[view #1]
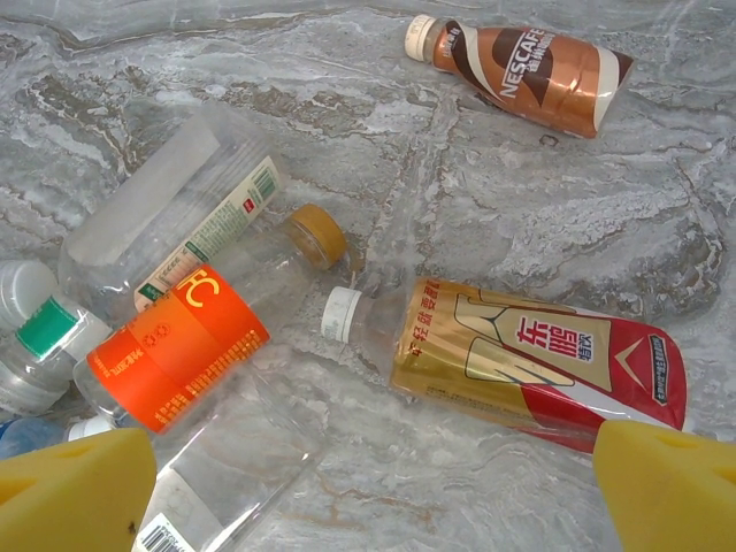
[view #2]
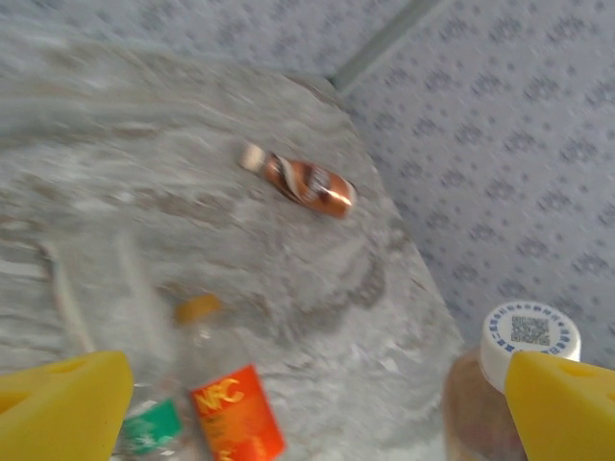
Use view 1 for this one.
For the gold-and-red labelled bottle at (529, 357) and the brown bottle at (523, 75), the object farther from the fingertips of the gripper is the brown bottle.
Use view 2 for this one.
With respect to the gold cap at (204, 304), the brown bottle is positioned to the right in the frame.
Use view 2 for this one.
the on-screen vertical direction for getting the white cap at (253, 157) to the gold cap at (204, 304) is down
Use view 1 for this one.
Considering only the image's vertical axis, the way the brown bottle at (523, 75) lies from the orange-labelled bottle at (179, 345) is up.
